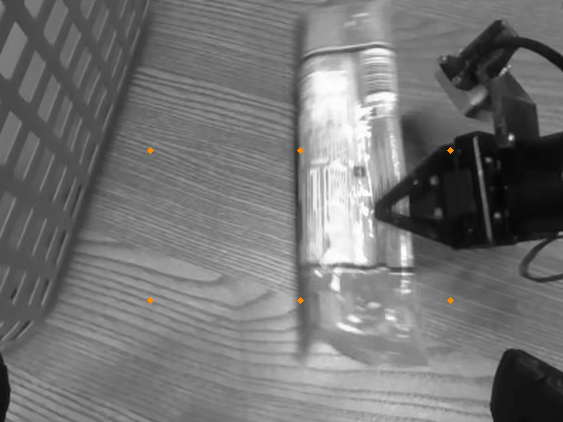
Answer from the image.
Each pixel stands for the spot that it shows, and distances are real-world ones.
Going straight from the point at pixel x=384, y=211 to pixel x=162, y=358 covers 200 millimetres.
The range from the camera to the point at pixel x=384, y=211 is 337 millimetres.
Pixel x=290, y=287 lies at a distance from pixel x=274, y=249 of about 33 millimetres.
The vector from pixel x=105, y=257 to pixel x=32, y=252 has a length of 88 millimetres.
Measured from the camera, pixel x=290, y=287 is 364 millimetres away.
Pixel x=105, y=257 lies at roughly 368 millimetres from the camera.
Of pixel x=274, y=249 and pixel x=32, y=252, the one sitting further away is pixel x=274, y=249.
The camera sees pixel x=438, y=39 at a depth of 432 millimetres.
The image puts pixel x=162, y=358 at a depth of 347 millimetres.
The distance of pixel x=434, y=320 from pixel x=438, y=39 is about 252 millimetres.
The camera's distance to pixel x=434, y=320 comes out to 360 millimetres.
